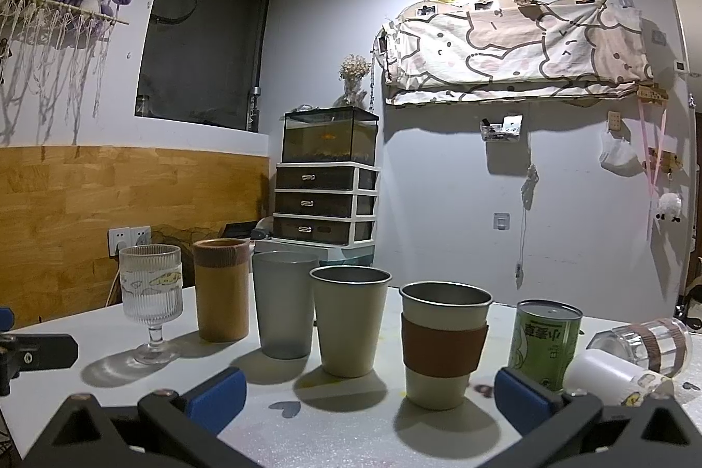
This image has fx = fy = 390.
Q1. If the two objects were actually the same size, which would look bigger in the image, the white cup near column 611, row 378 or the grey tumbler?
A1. the white cup

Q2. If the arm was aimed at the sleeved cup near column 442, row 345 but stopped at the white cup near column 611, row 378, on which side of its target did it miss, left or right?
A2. right

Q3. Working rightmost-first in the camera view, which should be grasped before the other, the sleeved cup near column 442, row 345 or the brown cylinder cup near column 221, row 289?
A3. the sleeved cup

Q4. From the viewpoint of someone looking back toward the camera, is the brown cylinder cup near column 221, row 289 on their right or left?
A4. right

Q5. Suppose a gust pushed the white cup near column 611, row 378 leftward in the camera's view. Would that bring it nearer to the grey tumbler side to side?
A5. yes

